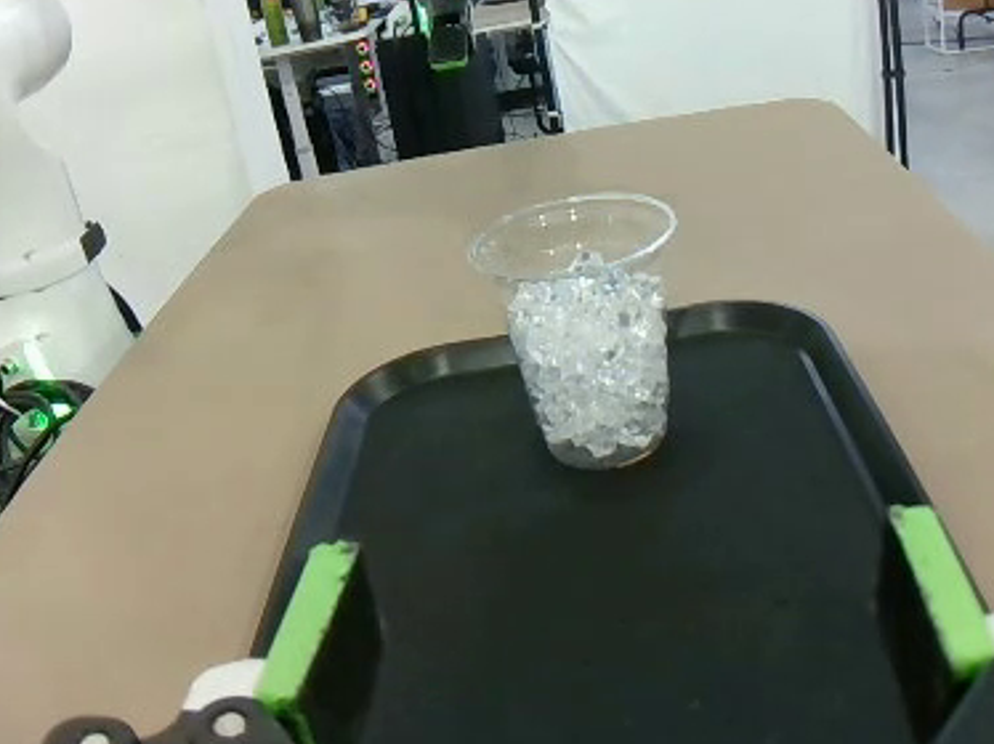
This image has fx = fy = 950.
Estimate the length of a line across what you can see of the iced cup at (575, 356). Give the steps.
Actual size ≈ 12.7 cm
Endpoints: (575, 197), (575, 466)
Size in the image = 466 − 197 = 269 px
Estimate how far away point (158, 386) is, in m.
0.582
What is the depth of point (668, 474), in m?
0.420
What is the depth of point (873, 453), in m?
0.392
